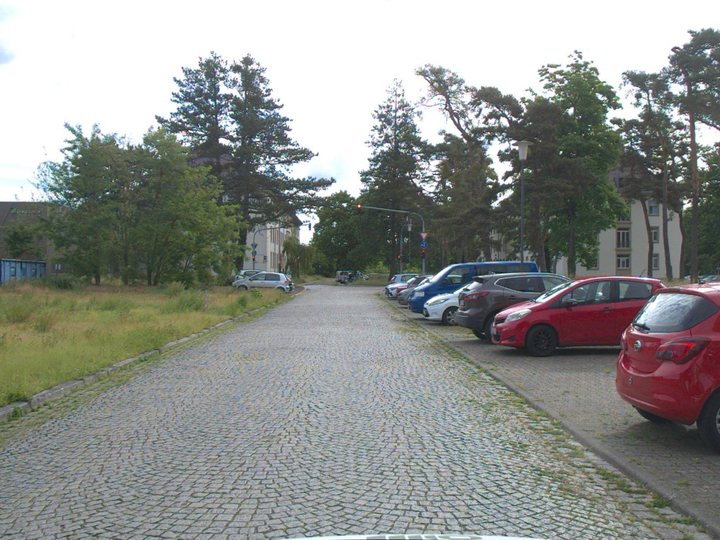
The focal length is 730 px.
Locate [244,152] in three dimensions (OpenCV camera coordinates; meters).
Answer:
(-10.06, -9.71, 63.52)

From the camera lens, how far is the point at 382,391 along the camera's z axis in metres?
9.37

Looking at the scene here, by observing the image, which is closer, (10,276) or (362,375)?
(362,375)

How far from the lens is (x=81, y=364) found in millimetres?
11505

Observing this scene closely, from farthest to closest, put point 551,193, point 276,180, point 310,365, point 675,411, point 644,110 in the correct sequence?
point 644,110, point 276,180, point 551,193, point 310,365, point 675,411

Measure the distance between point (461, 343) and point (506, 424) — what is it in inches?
360

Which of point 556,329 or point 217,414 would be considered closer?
point 217,414

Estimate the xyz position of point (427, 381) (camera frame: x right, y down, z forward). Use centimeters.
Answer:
(97, 152, 1041)

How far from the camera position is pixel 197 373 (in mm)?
11512

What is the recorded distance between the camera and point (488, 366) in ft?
40.4

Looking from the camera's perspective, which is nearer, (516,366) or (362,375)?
(362,375)

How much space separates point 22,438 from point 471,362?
805 centimetres

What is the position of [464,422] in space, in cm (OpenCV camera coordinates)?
(110, 153, 759)

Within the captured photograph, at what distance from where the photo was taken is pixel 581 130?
200 ft

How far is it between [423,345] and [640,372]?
30.5 ft

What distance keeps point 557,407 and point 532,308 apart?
5.65 meters

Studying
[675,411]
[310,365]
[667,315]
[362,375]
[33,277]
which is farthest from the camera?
[33,277]

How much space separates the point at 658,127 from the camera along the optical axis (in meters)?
73.5

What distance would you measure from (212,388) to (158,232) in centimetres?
3593

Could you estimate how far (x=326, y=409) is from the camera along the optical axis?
26.3 ft

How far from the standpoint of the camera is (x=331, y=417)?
25.3ft

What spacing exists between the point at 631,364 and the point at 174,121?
66.2m

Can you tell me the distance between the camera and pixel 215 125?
67656 millimetres
